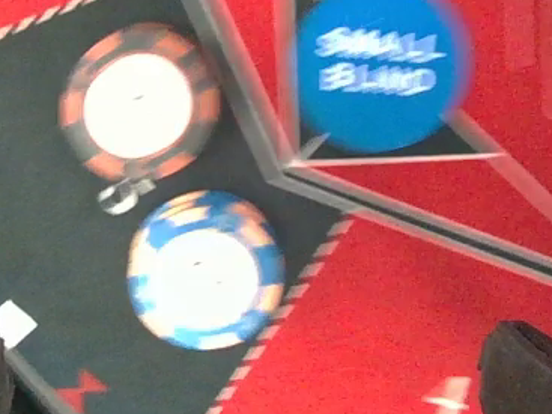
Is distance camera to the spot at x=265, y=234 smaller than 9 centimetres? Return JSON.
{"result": false}
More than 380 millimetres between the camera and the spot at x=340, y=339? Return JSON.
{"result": false}
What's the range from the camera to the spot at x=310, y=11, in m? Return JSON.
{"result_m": 0.164}
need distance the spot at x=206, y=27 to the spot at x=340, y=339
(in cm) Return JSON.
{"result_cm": 10.0}
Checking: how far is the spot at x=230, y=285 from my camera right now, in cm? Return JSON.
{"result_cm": 16.4}
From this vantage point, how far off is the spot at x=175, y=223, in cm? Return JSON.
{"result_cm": 16.2}
